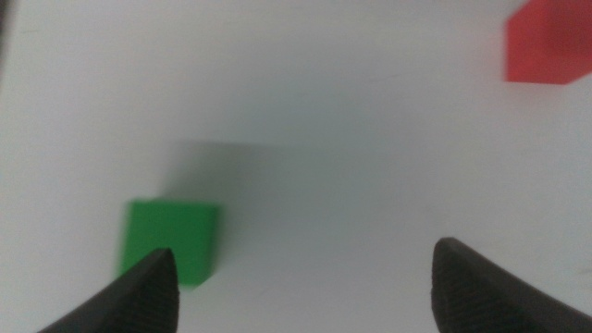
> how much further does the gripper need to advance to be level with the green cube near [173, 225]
5.0 in
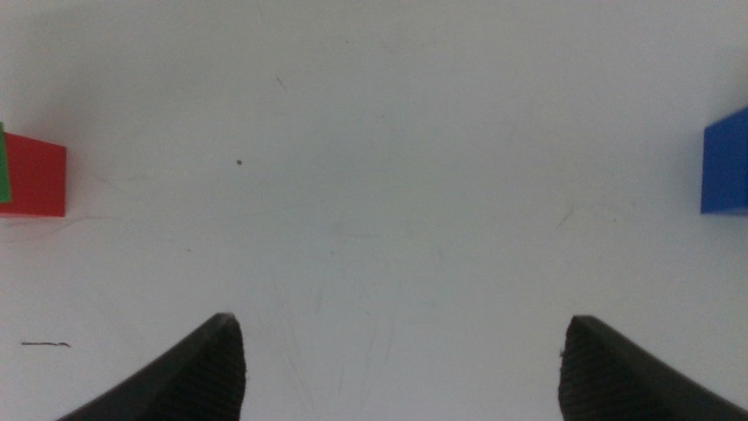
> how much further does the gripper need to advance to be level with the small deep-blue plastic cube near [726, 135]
7.2 in
